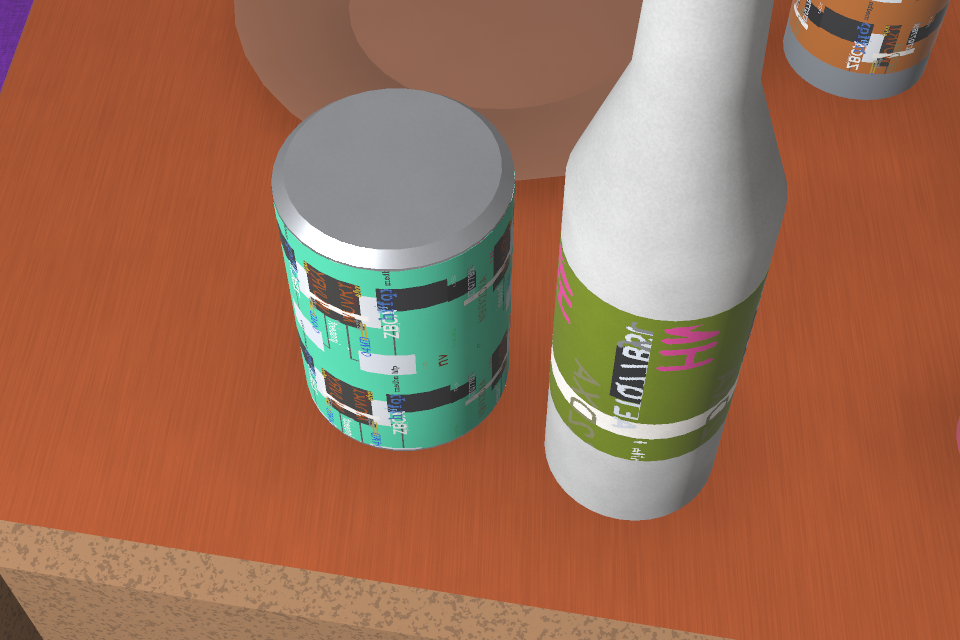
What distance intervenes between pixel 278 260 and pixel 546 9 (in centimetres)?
17.9

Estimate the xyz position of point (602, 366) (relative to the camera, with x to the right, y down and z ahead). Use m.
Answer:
(0.036, 0.014, 0.388)

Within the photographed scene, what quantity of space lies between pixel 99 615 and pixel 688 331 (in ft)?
0.559

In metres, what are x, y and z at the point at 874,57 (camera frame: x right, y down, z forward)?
(0.164, -0.109, 0.554)

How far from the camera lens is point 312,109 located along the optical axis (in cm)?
55.1

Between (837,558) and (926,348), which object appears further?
(926,348)

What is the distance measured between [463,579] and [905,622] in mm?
144

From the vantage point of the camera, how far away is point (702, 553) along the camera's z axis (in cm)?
44.7

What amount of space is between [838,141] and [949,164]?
0.046 metres

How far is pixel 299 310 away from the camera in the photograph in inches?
16.91

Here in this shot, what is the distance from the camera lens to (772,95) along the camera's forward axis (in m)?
0.575

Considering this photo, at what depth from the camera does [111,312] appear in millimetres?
506

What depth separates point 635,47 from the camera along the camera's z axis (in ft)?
1.055

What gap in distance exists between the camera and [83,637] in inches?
13.43

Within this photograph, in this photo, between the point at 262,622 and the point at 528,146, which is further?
the point at 528,146

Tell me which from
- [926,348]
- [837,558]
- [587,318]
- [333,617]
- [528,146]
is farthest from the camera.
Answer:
[528,146]

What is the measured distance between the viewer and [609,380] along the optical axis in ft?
1.284
